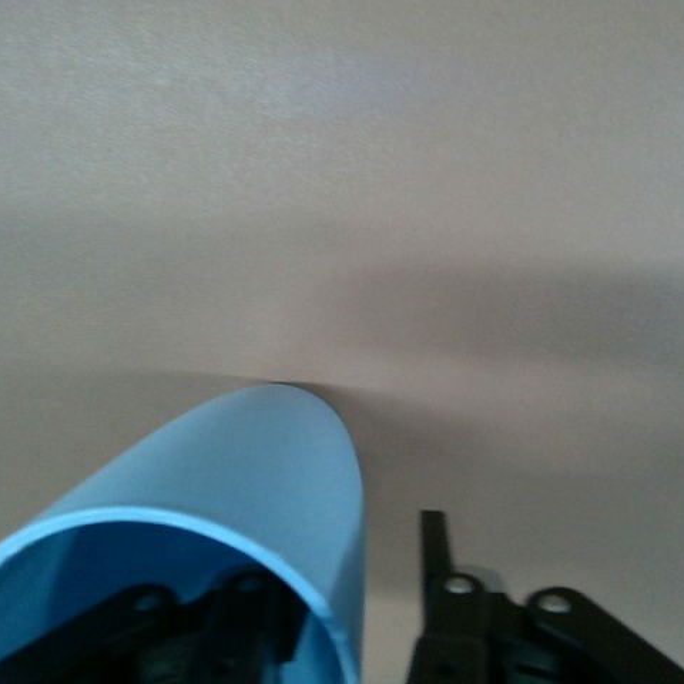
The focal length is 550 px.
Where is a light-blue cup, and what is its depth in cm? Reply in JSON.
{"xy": [251, 478], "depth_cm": 11.3}
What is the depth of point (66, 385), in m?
0.20
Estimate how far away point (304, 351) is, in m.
0.20
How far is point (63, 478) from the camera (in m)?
0.21
